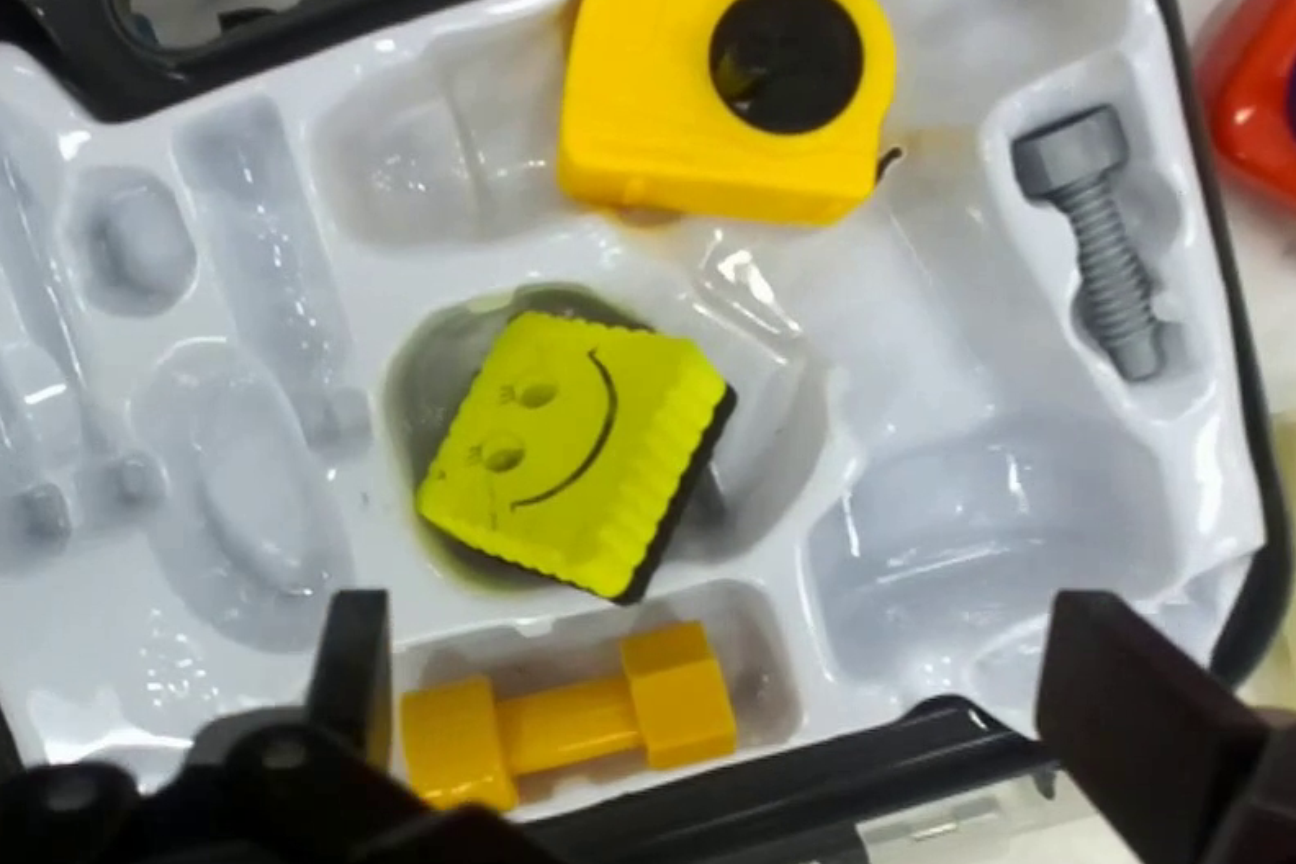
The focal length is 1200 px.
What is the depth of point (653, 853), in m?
0.252
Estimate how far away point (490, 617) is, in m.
0.247
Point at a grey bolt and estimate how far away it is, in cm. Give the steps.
Pixel: (1102, 243)
Edge pixels: (1063, 121), (1111, 361)
Span in pixels = sqrt((1111 - 1063)**2 + (361 - 121)**2) = 245 px
True span ~ 4.8 cm
Depth = focal length * true span / span in pixels = 1200 * 4.8 / 245 = 23.5 cm
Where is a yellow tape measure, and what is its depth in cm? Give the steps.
Pixel: (733, 82)
Edge pixels: (570, 62), (894, 95)
Span in pixels = sqrt((894 - 570)**2 + (95 - 62)**2) = 326 px
True span ~ 6.3 cm
Depth = focal length * true span / span in pixels = 1200 * 6.3 / 326 = 23.2 cm
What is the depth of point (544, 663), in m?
0.257
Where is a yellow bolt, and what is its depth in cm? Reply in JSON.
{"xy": [571, 725], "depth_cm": 24.7}
